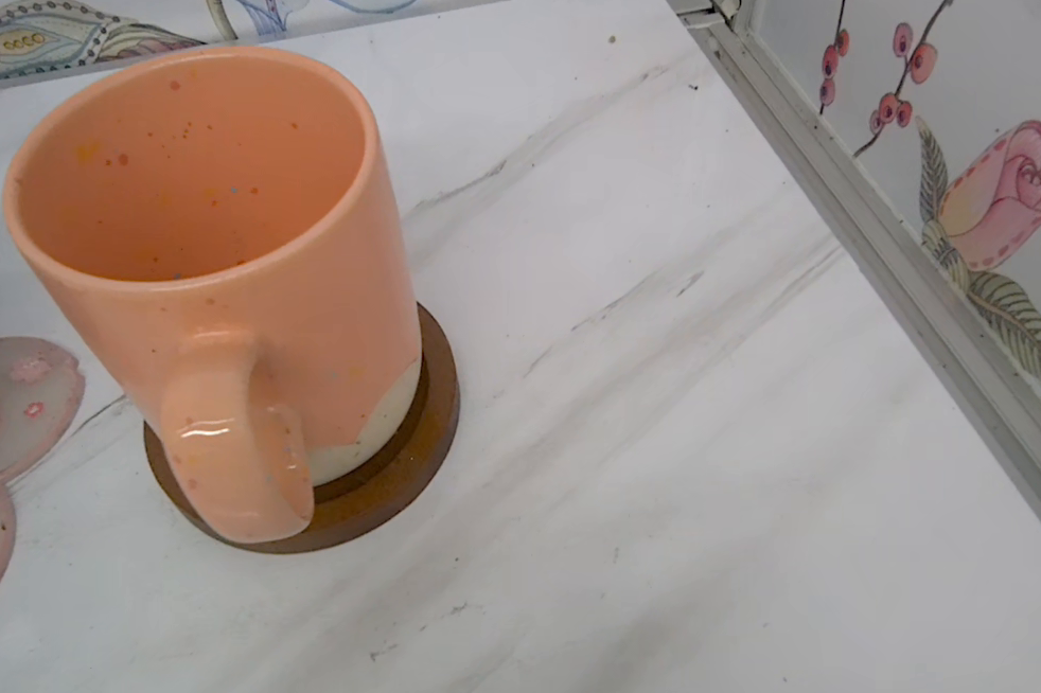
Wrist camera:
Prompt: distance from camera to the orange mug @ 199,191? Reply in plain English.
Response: In camera coordinates, the orange mug @ 199,191 has a depth of 22.1cm.

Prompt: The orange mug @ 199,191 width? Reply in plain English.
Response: To grasp the orange mug @ 199,191, the gripper must open about 8.1cm.

